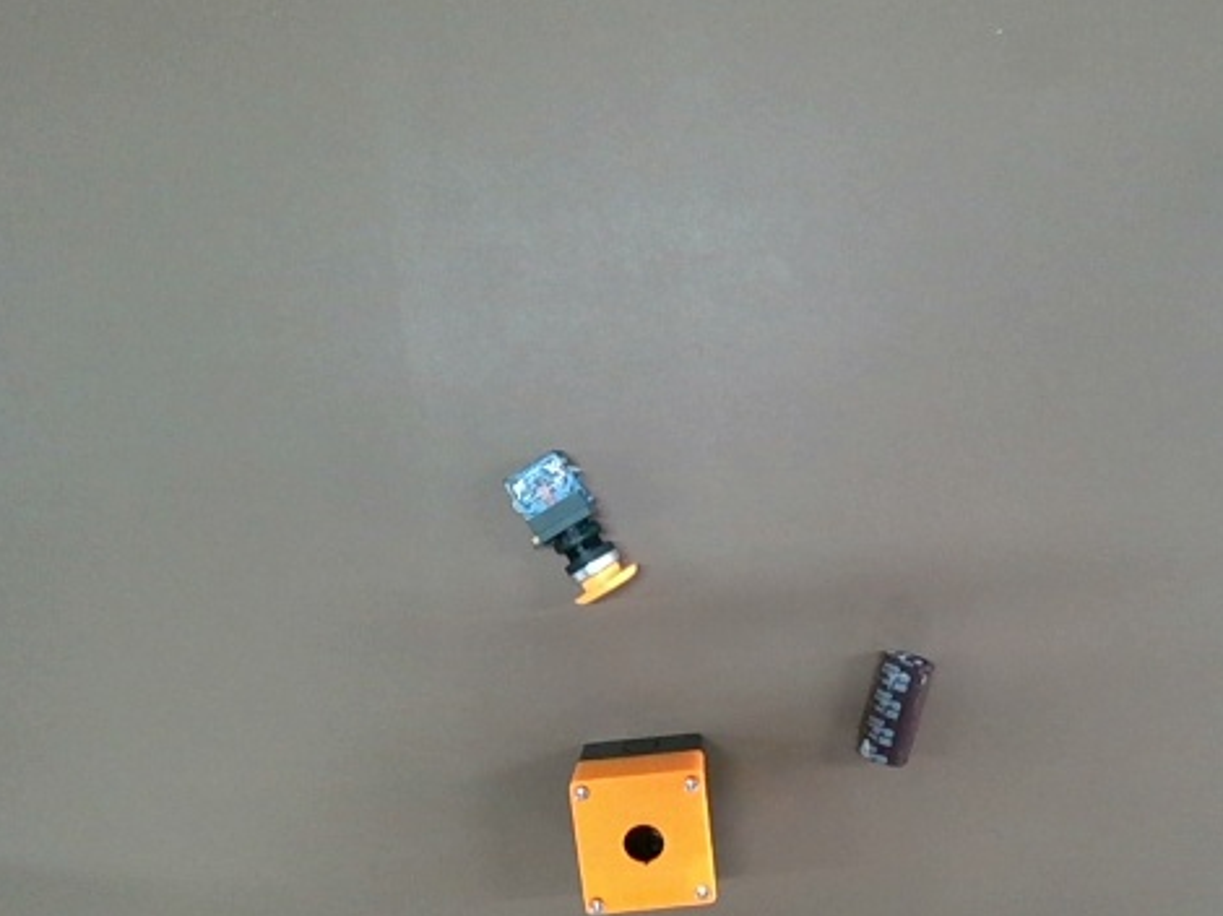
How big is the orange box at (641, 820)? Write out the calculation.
Physical size: about 9.5 cm
Endpoints: (633, 739), (650, 910)
Apparent size = sqrt((650 - 633)^2 + (910 - 739)^2) = 172 px
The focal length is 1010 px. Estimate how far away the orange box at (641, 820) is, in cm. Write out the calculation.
Depth = focal length * physical size / apparent size = 1010 * 9.5 / 172 = 55.8 cm
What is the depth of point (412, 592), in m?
0.569
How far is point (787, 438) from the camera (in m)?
0.561
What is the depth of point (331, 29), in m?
0.509
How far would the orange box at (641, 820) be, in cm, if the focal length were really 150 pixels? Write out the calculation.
Depth = focal length * physical size / apparent size = 150 * 9.5 / 172 = 8.3 cm
